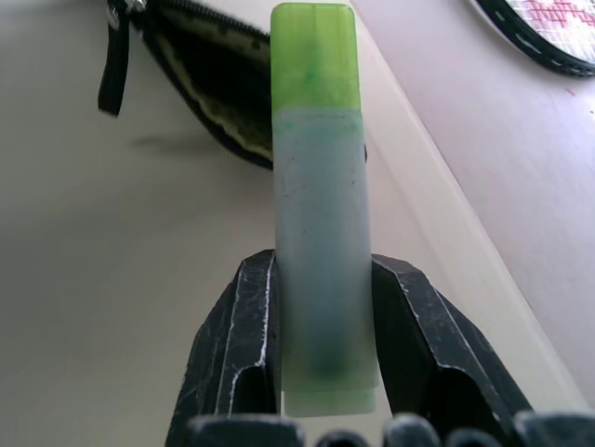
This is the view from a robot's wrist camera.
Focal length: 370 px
[request] which one closer to camera, pixel (230, 319) or the chunky pale green highlighter at (317, 200)? Use a full sentence.
[reply] Of pixel (230, 319) and the chunky pale green highlighter at (317, 200), the camera is closer to pixel (230, 319).
[request] What's the z-distance of pixel (354, 90) from the camera? Use a full sentence.
[reply] The estimated depth of pixel (354, 90) from the camera is 9.1 cm.
[request] What's the straight distance from the chunky pale green highlighter at (317, 200) over to pixel (262, 342)? Use a full sentence.
[reply] The straight-line distance between the chunky pale green highlighter at (317, 200) and pixel (262, 342) is 3.8 cm.
[request] Estimate depth: pixel (295, 213). Use a full sentence.
[reply] The distance from the camera to pixel (295, 213) is 8.6 cm.
[request] depth from camera for pixel (316, 50)
Use a full sentence.
[reply] In this image, the depth of pixel (316, 50) is roughly 9.0 cm.
[request] How far is pixel (295, 81) away from pixel (230, 319)? Use a full sentence.
[reply] As the crow flies, pixel (295, 81) to pixel (230, 319) is 5.8 cm.
[request] Quick sanity check: pixel (295, 81) more than 7 cm out from the camera? Answer yes or no.
[reply] yes
[request] depth of pixel (298, 139)
Use a full sentence.
[reply] The depth of pixel (298, 139) is 8.8 cm.
